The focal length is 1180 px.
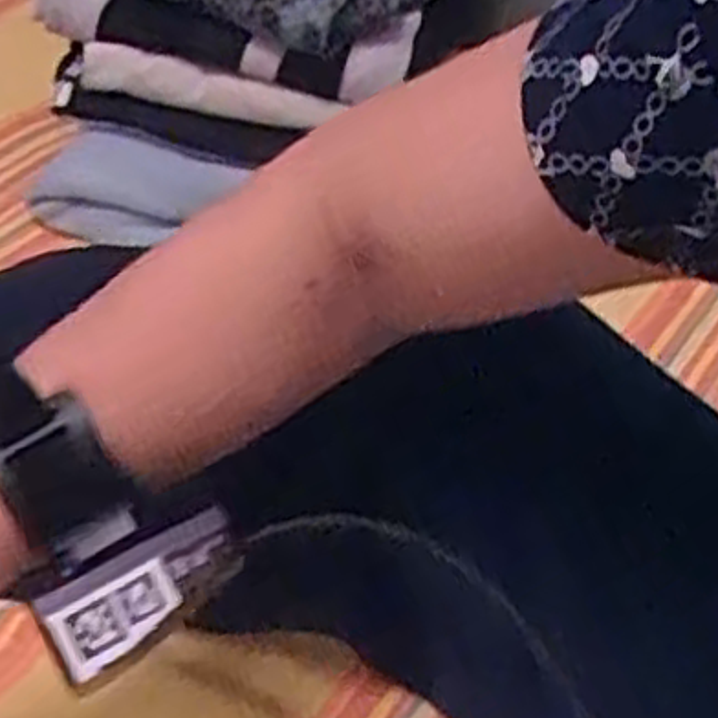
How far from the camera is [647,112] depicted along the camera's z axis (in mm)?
282

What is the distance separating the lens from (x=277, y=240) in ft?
1.221

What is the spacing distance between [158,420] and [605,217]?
0.506 ft

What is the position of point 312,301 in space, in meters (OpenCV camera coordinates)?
(-0.015, -0.018, 0.373)

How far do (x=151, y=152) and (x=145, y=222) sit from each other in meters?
0.045

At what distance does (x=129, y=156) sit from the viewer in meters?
0.730

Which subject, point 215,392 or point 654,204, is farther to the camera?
point 215,392

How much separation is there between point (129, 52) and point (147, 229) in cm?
11.0

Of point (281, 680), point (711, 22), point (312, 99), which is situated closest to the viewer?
point (711, 22)

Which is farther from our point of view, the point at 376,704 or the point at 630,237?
the point at 376,704

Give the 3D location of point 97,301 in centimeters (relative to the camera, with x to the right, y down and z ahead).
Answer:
(-8.7, -1.9, 39.1)

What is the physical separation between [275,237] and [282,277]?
13 millimetres

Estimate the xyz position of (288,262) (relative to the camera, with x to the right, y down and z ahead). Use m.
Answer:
(-0.022, -0.030, 0.371)

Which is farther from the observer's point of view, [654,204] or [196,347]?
[196,347]

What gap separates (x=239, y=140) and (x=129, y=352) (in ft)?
1.240

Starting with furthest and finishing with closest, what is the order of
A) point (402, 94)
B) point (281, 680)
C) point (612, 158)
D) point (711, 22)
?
point (281, 680) > point (402, 94) > point (612, 158) > point (711, 22)

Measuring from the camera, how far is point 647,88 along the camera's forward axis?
27.9cm

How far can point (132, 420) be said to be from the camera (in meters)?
0.370

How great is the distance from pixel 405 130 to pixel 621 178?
0.087 metres

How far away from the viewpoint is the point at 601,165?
29.7cm

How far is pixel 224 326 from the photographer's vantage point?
14.63 inches

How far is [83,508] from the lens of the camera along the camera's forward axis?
0.373 meters

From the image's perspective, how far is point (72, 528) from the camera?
0.373 metres
